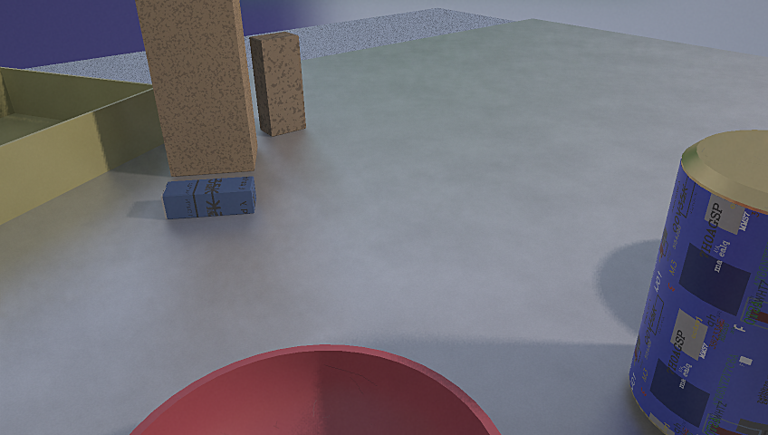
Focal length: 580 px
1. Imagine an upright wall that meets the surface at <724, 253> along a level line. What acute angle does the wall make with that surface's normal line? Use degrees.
90°
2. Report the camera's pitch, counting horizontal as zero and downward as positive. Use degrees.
28°
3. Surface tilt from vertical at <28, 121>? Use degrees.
90°
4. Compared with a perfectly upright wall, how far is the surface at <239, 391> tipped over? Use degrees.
13°
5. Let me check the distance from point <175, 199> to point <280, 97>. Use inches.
7 in
